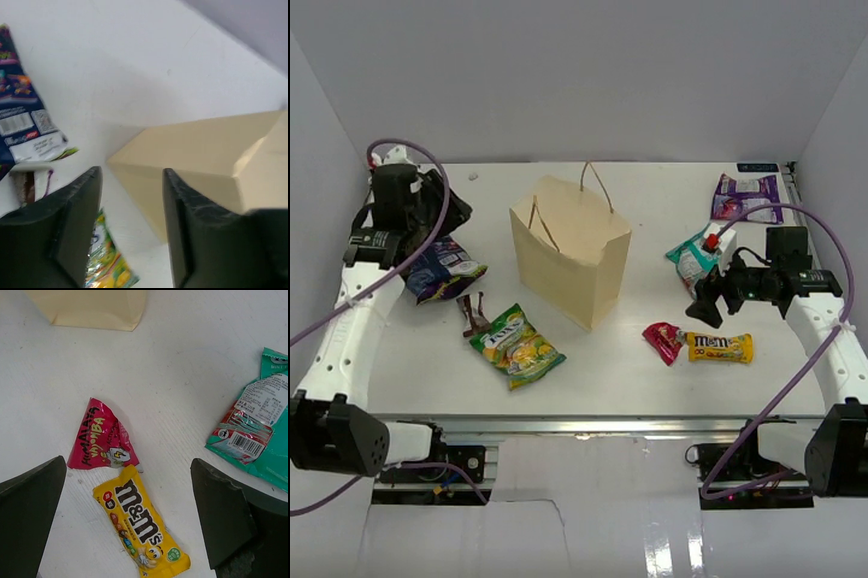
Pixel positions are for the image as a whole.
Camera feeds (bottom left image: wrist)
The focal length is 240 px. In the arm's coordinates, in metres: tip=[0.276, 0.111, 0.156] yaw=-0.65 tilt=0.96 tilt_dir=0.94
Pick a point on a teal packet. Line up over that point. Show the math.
Teal packet: pixel (282, 419)
Spot straight below the gripper: (135, 459)
Offset right in the picture ≈ 0.165 m
Offset up in the picture ≈ 0.047 m
Picture right, in the arm's axes = (cos(yaw), sin(yaw)) = (cos(-0.65), sin(-0.65)) = (0.796, -0.605)
Picture up, in the arm's axes = (-sin(yaw), cos(yaw)) = (0.605, 0.796)
Move = offset right * picture right + offset up * picture up = 0.165 * (0.796, -0.605) + 0.047 * (0.605, 0.796) = (0.160, -0.062) m
Target = tip + move = (0.276, 0.111) + (0.160, -0.062) = (0.436, 0.049) m
Distance to move = sqrt(0.160^2 + (-0.062)^2) = 0.172 m
Lined up before moving (within 0.02 m)? 0.172 >= 0.02, so no
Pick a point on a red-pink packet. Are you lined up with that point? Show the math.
Red-pink packet: pixel (101, 443)
Spot straight below the gripper: (135, 459)
Offset right in the picture ≈ -0.038 m
Offset up in the picture ≈ 0.019 m
Picture right, in the arm's axes = (cos(yaw), sin(yaw)) = (cos(-0.65), sin(-0.65)) = (0.796, -0.605)
Picture up, in the arm's axes = (-sin(yaw), cos(yaw)) = (0.605, 0.796)
Move = offset right * picture right + offset up * picture up = -0.038 * (0.796, -0.605) + 0.019 * (0.605, 0.796) = (-0.019, 0.038) m
Target = tip + move = (0.276, 0.111) + (-0.019, 0.038) = (0.257, 0.149) m
Distance to move = sqrt((-0.019)^2 + 0.038^2) = 0.042 m
Lined up (within 0.02 m)? 0.042 >= 0.02, so no
